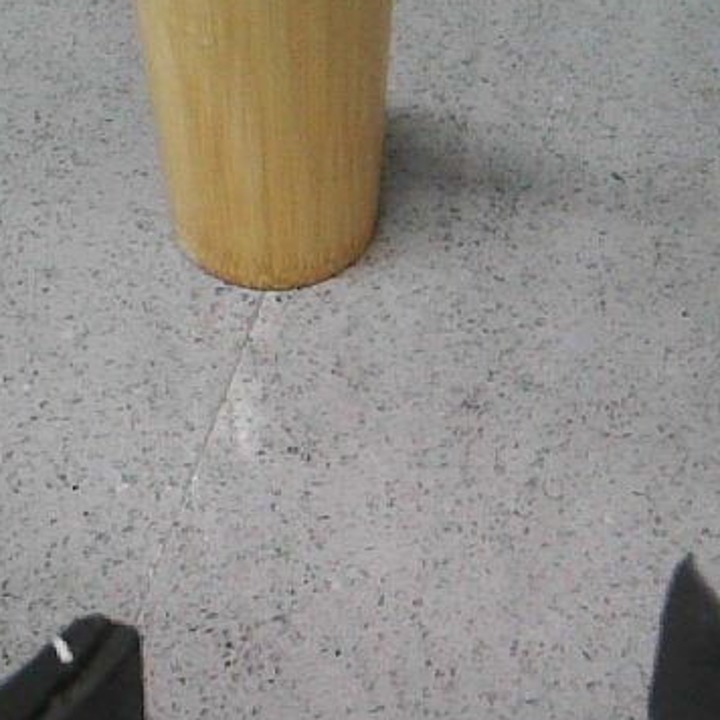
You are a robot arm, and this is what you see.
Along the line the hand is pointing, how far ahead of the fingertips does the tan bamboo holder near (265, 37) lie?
Approximately 8.0 in.
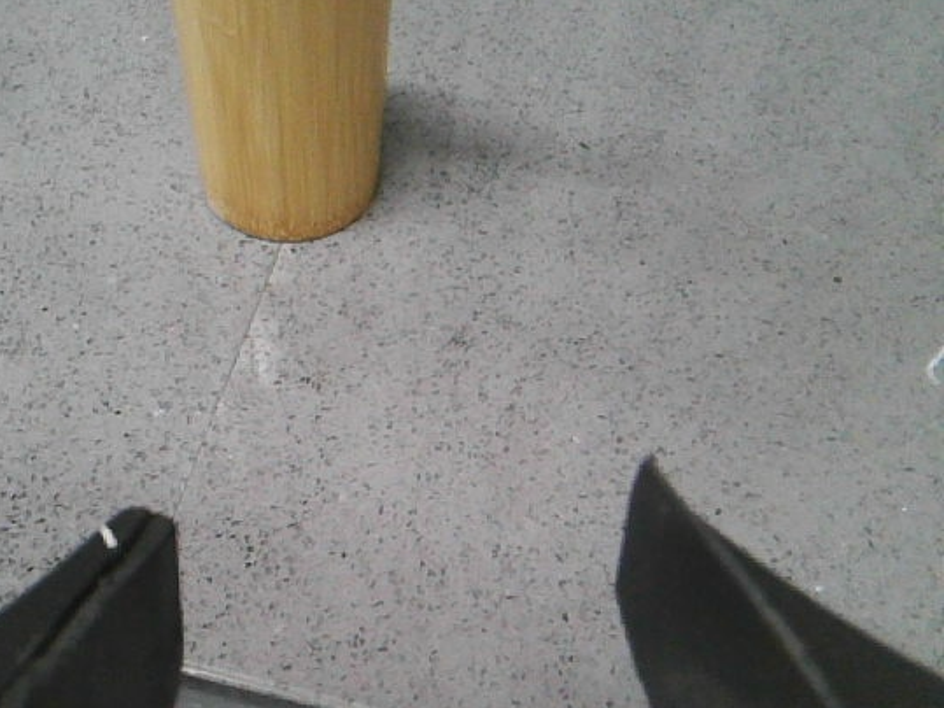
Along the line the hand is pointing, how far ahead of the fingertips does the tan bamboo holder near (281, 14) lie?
Approximately 8.0 in.
